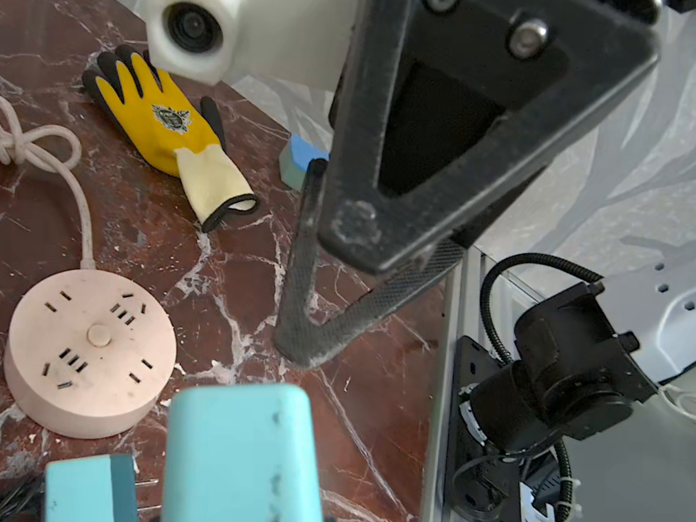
**Question:** Along the viewing direction, how far away is the yellow glove @ (x=164, y=118)? Use a full sentence.
**Answer:** The camera is separated from the yellow glove @ (x=164, y=118) by 17.6 in.

**Question:** I want the one farther from the camera, the spot at pixel (x=576, y=308) or the round pink power strip @ (x=94, y=355). Use a full sentence.
**Answer:** Checking the spot at pixel (x=576, y=308) against the round pink power strip @ (x=94, y=355), the farther from the camera turns out to be the spot at pixel (x=576, y=308).

**Question:** Say how much deeper the spot at pixel (x=103, y=208) sits than the teal plug @ (x=241, y=477). Use a full sentence.
**Answer:** The range offset of the spot at pixel (x=103, y=208) beyond the teal plug @ (x=241, y=477) is 11.5 in.

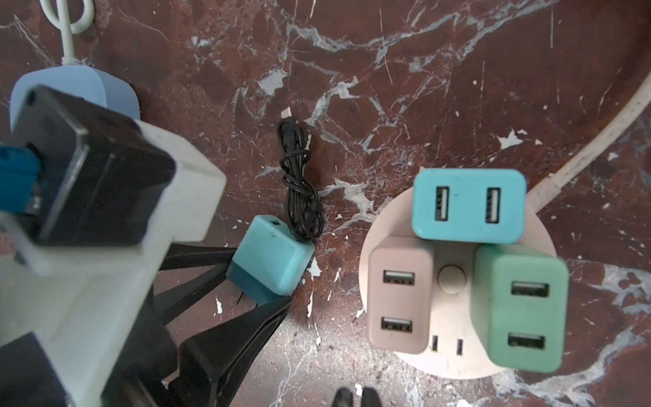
**Question:** Along the viewing direction, how far away is the spot at pixel (x=510, y=348)? Use a full sentence.
**Answer:** The camera is separated from the spot at pixel (x=510, y=348) by 4.1 in.

**Question:** I want the one farther from the camera, the spot at pixel (x=606, y=205) or the teal plug @ (x=467, y=205). Use a full sentence.
**Answer:** Checking the spot at pixel (x=606, y=205) against the teal plug @ (x=467, y=205), the farther from the camera turns out to be the spot at pixel (x=606, y=205).

**Question:** Say how much deeper the spot at pixel (x=162, y=122) sits than the pink plug @ (x=400, y=299). Use a full sentence.
**Answer:** The range offset of the spot at pixel (x=162, y=122) beyond the pink plug @ (x=400, y=299) is 5.4 in.

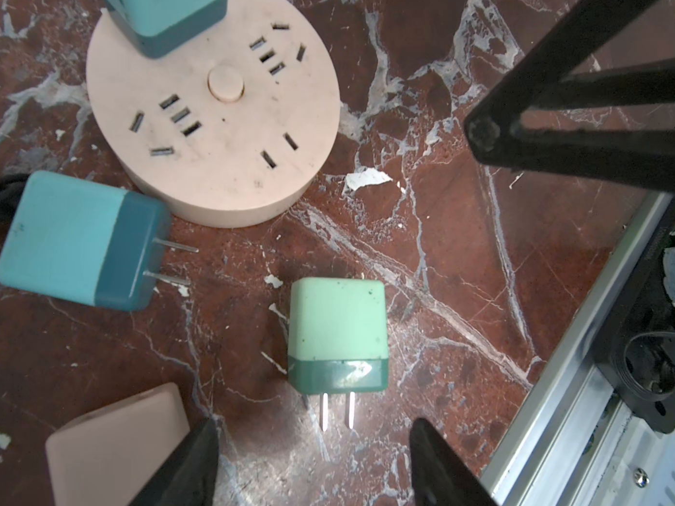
**Question:** Along the viewing direction, how far away is the spot at pixel (x=61, y=195)? Use a full sentence.
**Answer:** The camera is separated from the spot at pixel (x=61, y=195) by 4.3 in.

**Question:** I want the one farther from the camera, the green plug @ (x=337, y=335) or the spot at pixel (x=463, y=337). Use a full sentence.
**Answer:** Checking the green plug @ (x=337, y=335) against the spot at pixel (x=463, y=337), the farther from the camera turns out to be the spot at pixel (x=463, y=337).

**Question:** Say how much deeper the spot at pixel (x=661, y=299) sits than the spot at pixel (x=556, y=476). Use a full sentence.
**Answer:** The range offset of the spot at pixel (x=661, y=299) beyond the spot at pixel (x=556, y=476) is 1.4 in.

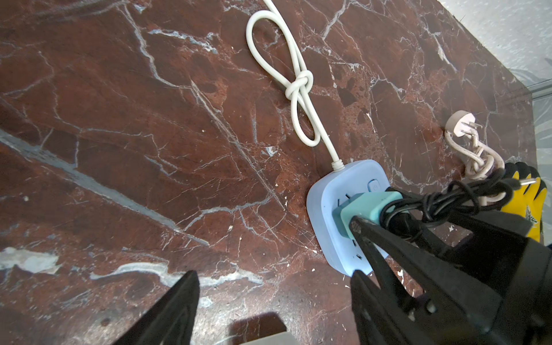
**Question:** Along the viewing direction, how far away is the blue power strip @ (x=322, y=203)? Use a full sentence.
**Answer:** The camera is separated from the blue power strip @ (x=322, y=203) by 7.1 in.

**Question:** I want the one farther from the camera, the spot at pixel (x=261, y=164) or the teal plug @ (x=363, y=203). Use a full sentence.
**Answer:** Checking the spot at pixel (x=261, y=164) against the teal plug @ (x=363, y=203), the farther from the camera turns out to be the spot at pixel (x=261, y=164).

**Question:** Say how much deeper the spot at pixel (x=254, y=236) sits than the spot at pixel (x=117, y=157). Use a full sentence.
**Answer:** The range offset of the spot at pixel (x=254, y=236) beyond the spot at pixel (x=117, y=157) is 1.4 in.

